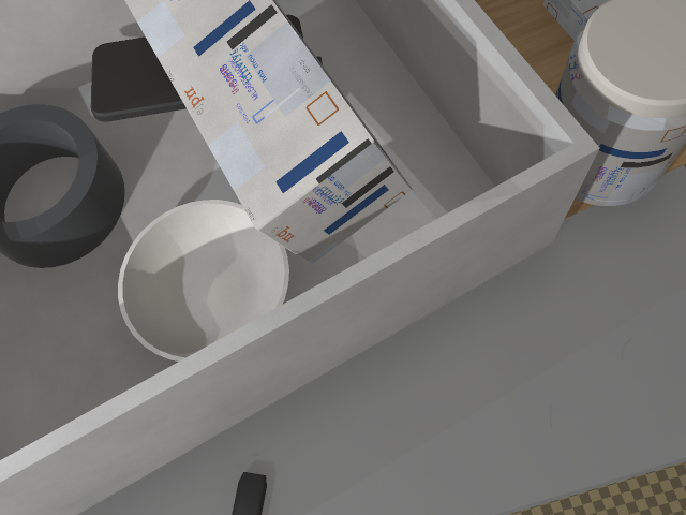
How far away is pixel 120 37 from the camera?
511mm

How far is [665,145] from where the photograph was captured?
0.39 metres

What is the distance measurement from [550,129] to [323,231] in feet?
0.43

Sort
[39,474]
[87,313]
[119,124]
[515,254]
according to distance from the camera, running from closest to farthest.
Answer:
[39,474] < [515,254] < [87,313] < [119,124]

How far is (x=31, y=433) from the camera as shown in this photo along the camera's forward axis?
0.43m

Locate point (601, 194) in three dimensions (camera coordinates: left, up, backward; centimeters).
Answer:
(-16.6, 4.0, -44.1)

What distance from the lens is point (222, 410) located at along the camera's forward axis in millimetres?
387

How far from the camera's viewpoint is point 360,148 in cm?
32.5

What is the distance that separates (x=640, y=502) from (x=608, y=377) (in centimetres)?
84.7

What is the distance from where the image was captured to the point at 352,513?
1.316 ft

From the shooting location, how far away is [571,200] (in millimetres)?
394

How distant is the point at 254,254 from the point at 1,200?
7.58 inches

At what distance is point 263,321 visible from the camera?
32.3 centimetres

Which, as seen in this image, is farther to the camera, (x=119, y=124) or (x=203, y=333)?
(x=119, y=124)

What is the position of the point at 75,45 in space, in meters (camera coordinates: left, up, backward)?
(0.193, 0.153, -0.497)

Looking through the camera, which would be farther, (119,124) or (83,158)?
(119,124)

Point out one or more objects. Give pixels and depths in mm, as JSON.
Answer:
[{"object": "bowl", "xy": [199, 277], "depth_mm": 458}, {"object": "jar", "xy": [628, 96], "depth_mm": 358}]

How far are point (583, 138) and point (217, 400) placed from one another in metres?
0.23
